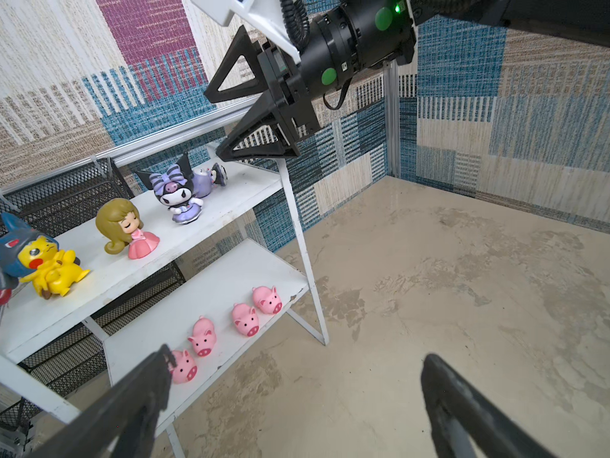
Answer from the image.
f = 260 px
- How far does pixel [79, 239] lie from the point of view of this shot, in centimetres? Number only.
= 30.6
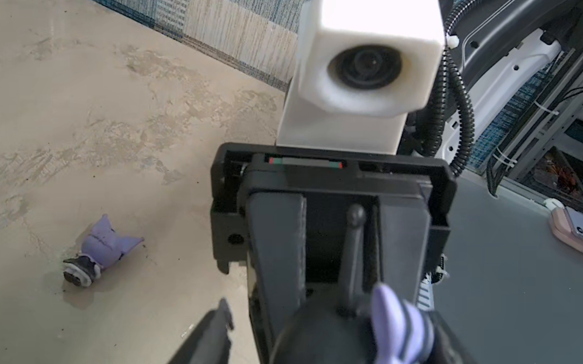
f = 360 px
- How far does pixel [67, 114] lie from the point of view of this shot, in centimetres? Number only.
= 52.0
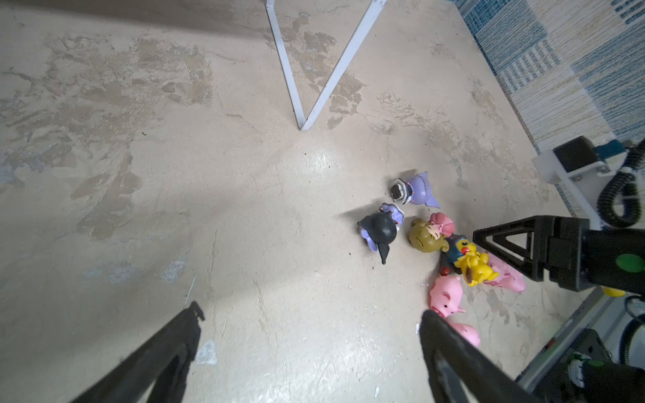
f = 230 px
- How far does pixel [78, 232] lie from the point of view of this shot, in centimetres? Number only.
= 18.0
